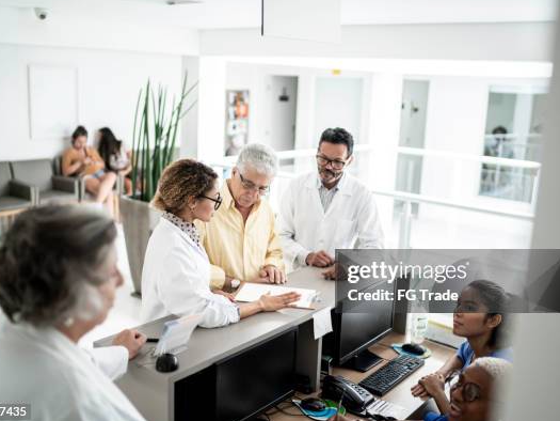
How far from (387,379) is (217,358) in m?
0.94

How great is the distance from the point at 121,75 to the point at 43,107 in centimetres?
135

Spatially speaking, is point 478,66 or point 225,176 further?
point 225,176

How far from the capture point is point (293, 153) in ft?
18.4

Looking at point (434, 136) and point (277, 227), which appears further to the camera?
point (434, 136)

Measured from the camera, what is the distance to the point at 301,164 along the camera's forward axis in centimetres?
1005

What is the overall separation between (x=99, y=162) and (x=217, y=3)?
16.1 feet

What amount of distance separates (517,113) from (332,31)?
716cm

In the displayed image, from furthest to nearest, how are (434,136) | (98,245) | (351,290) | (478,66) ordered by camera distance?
1. (434,136)
2. (478,66)
3. (351,290)
4. (98,245)

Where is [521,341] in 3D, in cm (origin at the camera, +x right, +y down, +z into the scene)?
(32, 17, 77)

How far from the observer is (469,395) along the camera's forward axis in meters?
1.69

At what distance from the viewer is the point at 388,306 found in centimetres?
279

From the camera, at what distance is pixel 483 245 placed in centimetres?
777

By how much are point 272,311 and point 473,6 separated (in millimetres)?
2065

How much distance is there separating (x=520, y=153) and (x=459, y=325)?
332 inches

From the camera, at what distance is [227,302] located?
6.68ft

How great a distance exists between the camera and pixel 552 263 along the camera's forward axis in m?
0.76

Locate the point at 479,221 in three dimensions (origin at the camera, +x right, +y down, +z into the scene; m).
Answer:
(3.13, 0.18, 9.05)

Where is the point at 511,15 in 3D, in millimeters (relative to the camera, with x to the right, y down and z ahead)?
(1350, -1136, 3358)

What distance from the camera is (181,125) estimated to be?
5.98 m

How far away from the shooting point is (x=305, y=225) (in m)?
3.21

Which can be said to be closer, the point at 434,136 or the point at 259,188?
the point at 259,188

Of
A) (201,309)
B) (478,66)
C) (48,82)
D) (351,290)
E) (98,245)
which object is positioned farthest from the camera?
(48,82)
